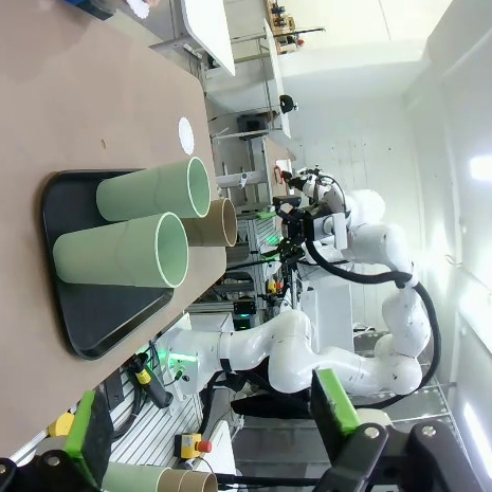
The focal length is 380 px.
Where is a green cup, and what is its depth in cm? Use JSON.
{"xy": [174, 187], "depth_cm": 51.8}
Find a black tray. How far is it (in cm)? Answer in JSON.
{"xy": [98, 314], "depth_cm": 56.0}
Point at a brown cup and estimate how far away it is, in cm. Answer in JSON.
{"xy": [214, 230], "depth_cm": 70.9}
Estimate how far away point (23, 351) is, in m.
0.400
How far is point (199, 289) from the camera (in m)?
1.003
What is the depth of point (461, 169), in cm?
347.0
